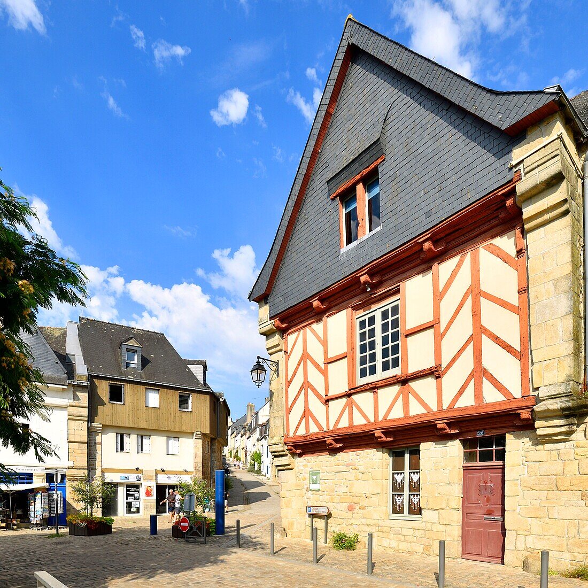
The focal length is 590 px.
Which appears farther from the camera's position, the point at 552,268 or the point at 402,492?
the point at 402,492

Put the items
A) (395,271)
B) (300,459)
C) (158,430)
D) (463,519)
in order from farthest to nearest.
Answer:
(158,430) > (300,459) > (395,271) > (463,519)

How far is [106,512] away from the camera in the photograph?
25.9 m

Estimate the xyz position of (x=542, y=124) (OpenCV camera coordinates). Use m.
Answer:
(3.65, -2.50, 8.74)

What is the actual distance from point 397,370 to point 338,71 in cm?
705

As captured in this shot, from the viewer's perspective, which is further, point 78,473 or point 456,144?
point 78,473

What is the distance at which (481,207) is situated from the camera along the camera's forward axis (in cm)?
952

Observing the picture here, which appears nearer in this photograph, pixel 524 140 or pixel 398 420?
pixel 524 140

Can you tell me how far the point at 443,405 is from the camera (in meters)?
9.93

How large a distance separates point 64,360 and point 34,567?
1645 centimetres

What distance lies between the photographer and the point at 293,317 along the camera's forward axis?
1446cm

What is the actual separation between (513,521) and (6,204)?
26.3 feet

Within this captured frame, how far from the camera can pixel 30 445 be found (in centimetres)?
789

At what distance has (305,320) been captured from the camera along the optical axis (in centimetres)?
1405

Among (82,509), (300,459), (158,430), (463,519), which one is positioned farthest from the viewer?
(158,430)

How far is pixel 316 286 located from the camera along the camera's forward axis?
44.2ft

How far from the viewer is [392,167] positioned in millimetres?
11766

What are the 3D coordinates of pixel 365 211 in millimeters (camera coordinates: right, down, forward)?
(1505, -1728, 12430)

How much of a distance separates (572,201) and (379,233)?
3985 mm

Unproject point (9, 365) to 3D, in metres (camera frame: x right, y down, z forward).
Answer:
(-3.34, 0.84, 6.98)

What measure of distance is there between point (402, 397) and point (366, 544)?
3010mm

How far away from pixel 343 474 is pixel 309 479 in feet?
4.36

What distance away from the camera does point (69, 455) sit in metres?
24.4
